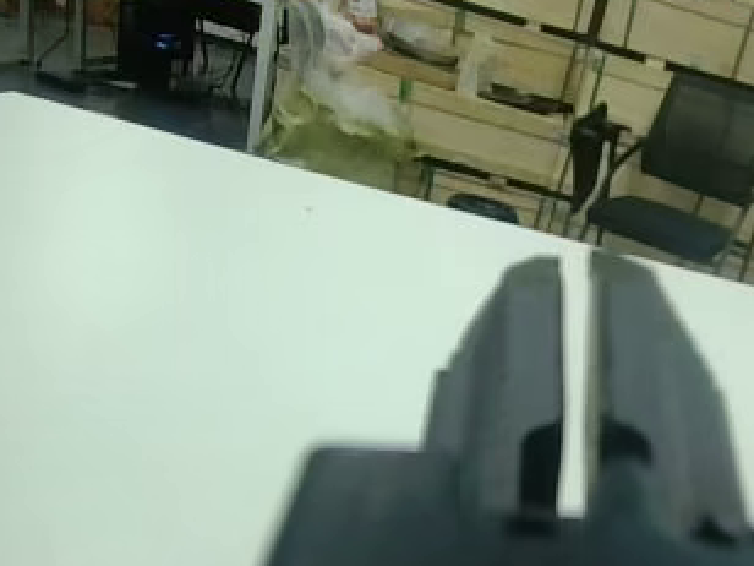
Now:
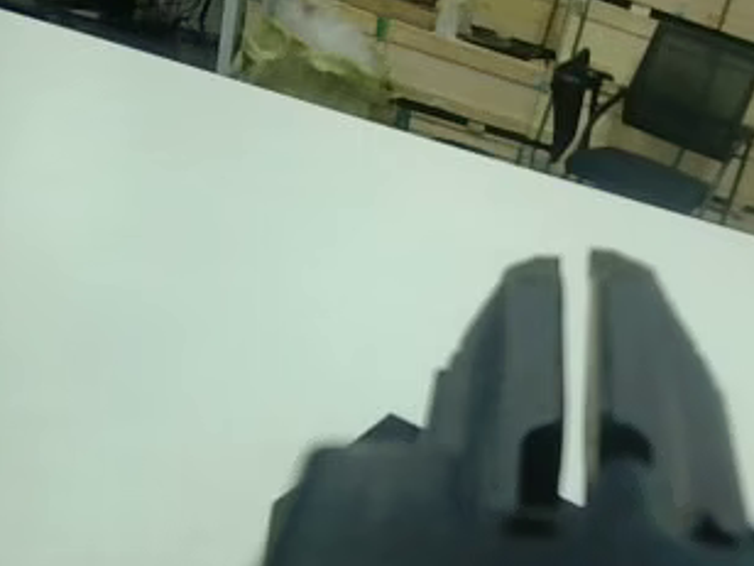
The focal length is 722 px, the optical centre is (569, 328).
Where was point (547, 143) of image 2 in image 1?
[567, 194]
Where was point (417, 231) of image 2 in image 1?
[437, 304]
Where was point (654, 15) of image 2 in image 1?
[669, 68]
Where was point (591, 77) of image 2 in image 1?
[609, 129]
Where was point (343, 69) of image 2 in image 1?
[369, 131]
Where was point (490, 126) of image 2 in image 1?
[512, 179]
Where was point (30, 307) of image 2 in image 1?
[66, 402]
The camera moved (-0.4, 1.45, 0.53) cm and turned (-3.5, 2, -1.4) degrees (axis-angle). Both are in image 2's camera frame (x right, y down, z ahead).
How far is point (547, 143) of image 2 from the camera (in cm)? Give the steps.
Same point in image 1: (567, 194)
Lens distortion: small
With the camera's turn undone = (567, 194) rotated by (3.5, -2, 1.4) degrees = (545, 147)
Parallax in y = 147 - 143 = 4 px, too small to triangulate
Depth by eye ≈ 257.5 cm
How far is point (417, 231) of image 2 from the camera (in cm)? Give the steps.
Same point in image 1: (437, 304)
Lens distortion: small
With the camera's turn undone = (437, 304) rotated by (3.5, -2, 1.4) degrees = (411, 256)
Parallax in y = 256 - 231 = 25 px
Pixels from centre = 256 - 328 = -72 px
Depth = (focal length · move down - pixels from centre · move ahead) / parallax = (722 · 1.45 - (-72) · 0.53) / 25 = (1046.9 - (-38.16)) / 25 = 1085.06 / 25 = 43.4 cm
